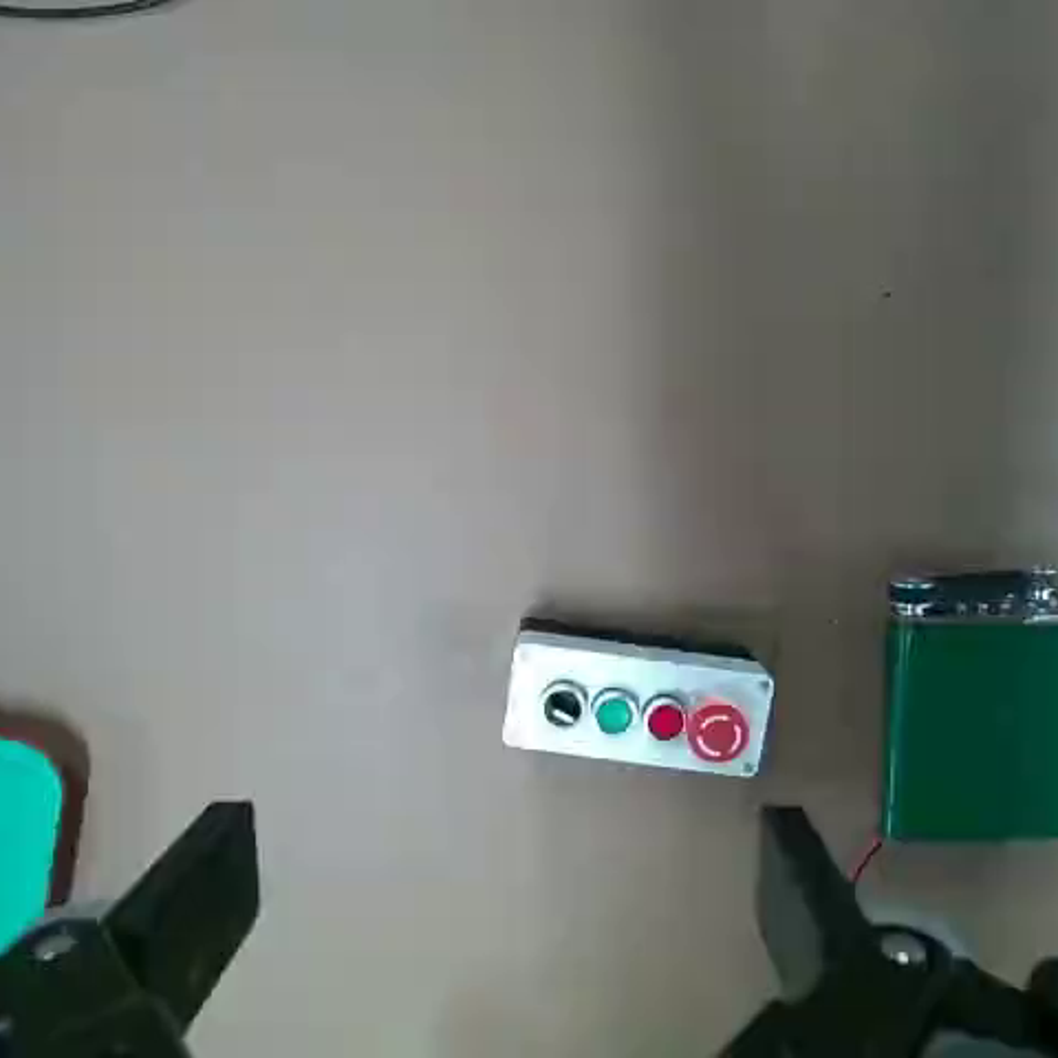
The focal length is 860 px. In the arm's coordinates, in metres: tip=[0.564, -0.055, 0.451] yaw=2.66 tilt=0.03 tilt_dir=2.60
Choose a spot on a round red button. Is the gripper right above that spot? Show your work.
Round red button: pixel (719, 732)
Where the gripper would land: (539, 530)
Offset right in the picture: about 0.114 m
Offset up in the picture: about -0.119 m
Picture right, in the arm's axes = (cos(yaw), sin(yaw)) = (cos(2.66), sin(2.66)) = (-0.886, 0.463)
Picture up, in the arm's axes = (-sin(yaw), cos(yaw)) = (-0.463, -0.886)
Move = offset right * picture right + offset up * picture up = 0.114 * (-0.886, 0.463) + (-0.119) * (-0.463, -0.886) = (-0.046, 0.158) m
Target = tip + move = (0.564, -0.055) + (-0.046, 0.158) = (0.518, 0.103) m
Distance to move = sqrt((-0.046)^2 + 0.158^2) = 0.165 m
Lined up (within 0.02 m)? 0.165 >= 0.02, so no
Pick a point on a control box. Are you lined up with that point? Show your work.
Control box: pixel (660, 704)
Where the gripper would land: (539, 530)
Offset right in the picture: about 0.078 m
Offset up in the picture: about -0.104 m
Picture right, in the arm's axes = (cos(yaw), sin(yaw)) = (cos(2.66), sin(2.66)) = (-0.886, 0.463)
Picture up, in the arm's axes = (-sin(yaw), cos(yaw)) = (-0.463, -0.886)
Move = offset right * picture right + offset up * picture up = 0.078 * (-0.886, 0.463) + (-0.104) * (-0.463, -0.886) = (-0.021, 0.128) m
Target = tip + move = (0.564, -0.055) + (-0.021, 0.128) = (0.543, 0.073) m
Distance to move = sqrt((-0.021)^2 + 0.128^2) = 0.130 m
Lined up (within 0.02 m)? 0.130 >= 0.02, so no
